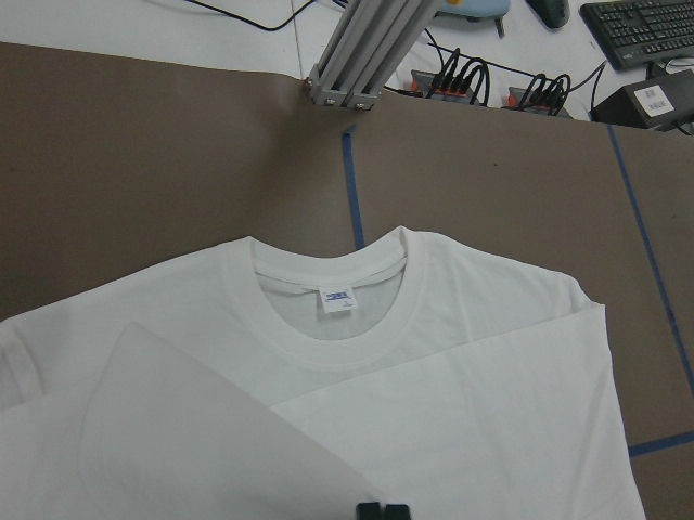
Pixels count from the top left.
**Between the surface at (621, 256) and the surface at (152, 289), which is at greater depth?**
The surface at (621, 256)

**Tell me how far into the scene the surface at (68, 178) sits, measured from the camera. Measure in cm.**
Approximately 29.2 cm

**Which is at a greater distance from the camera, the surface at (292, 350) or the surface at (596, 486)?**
The surface at (596, 486)

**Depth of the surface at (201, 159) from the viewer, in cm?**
Approximately 33.1 cm

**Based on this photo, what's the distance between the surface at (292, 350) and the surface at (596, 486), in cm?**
Approximately 26.6 cm

